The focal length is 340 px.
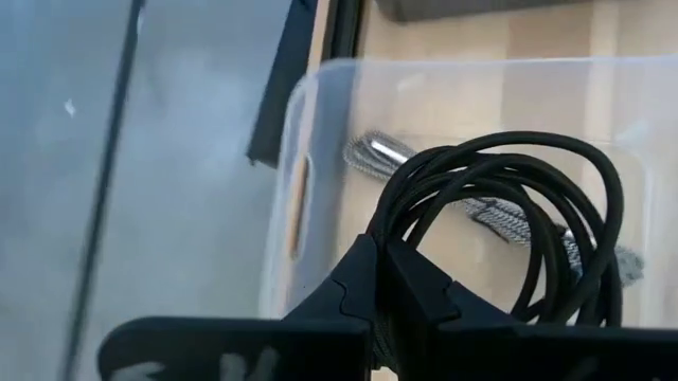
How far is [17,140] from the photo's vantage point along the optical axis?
1515 mm

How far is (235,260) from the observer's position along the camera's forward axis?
3.674ft

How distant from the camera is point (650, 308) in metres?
0.180

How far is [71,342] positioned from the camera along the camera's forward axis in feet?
4.128

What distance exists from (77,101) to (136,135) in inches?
15.35

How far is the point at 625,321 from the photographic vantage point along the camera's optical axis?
0.596 ft

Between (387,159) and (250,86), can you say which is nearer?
(387,159)

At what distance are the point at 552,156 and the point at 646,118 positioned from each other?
0.052m

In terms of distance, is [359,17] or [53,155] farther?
[53,155]

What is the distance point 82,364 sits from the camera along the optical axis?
48.43 inches

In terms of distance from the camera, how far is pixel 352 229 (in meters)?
0.233

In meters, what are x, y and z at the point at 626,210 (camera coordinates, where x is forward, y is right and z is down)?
(0.190, 0.160, 0.009)

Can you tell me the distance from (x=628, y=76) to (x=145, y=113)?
1.504 metres

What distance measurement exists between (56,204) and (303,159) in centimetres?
166.3

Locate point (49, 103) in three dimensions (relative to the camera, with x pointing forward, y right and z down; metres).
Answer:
(1.501, -1.296, -0.402)

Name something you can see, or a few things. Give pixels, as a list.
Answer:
- black coiled cable (541, 234)
- grey braided cable (487, 206)

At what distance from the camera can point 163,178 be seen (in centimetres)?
126.2

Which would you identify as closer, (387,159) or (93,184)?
(387,159)
